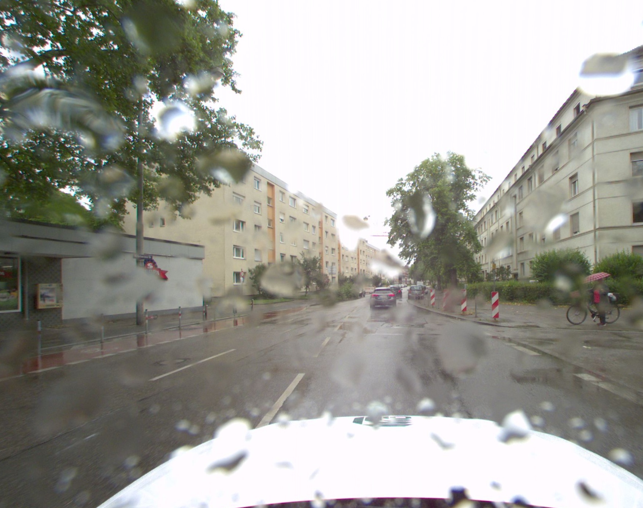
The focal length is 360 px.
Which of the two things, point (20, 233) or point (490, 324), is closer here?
point (490, 324)

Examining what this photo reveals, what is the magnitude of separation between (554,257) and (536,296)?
301cm

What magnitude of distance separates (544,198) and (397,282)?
21099mm

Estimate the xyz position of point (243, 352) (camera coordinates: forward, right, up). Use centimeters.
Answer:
(857, -176, -228)

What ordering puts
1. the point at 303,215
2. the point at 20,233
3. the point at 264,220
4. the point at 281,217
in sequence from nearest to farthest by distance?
the point at 20,233
the point at 264,220
the point at 281,217
the point at 303,215

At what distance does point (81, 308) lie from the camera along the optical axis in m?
18.3

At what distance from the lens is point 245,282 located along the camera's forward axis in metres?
41.0

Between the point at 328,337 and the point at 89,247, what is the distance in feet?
39.3

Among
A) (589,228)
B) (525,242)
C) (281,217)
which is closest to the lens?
(589,228)

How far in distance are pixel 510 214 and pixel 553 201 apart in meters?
15.5

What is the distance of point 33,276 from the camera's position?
16.7 meters

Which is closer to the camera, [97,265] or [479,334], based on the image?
[479,334]

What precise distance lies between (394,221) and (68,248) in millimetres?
29952

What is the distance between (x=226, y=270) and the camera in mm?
37672

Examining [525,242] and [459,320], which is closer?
[459,320]

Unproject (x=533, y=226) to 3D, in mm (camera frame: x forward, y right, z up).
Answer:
(35150, 22523, 2982)

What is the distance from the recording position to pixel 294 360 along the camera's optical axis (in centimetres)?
721

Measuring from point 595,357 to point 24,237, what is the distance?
1988 centimetres

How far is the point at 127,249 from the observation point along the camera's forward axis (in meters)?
20.7

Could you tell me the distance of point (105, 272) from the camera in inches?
769

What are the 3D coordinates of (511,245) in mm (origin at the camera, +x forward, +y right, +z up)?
(44477, 25346, 1232)

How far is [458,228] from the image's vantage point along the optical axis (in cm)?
3665

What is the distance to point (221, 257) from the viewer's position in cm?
3762
